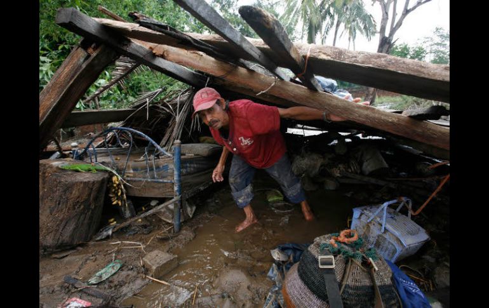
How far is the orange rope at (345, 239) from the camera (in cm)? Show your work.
Endpoints: (329, 241), (357, 234)
True size ≈ 25.4 cm
Size in pixels = √((357 - 329)² + (241 - 234)²) = 29 px
Focal length ≈ 220 px
Depth = focal length × true size / size in pixels = 220 × 25.4 / 29 = 192.7 cm
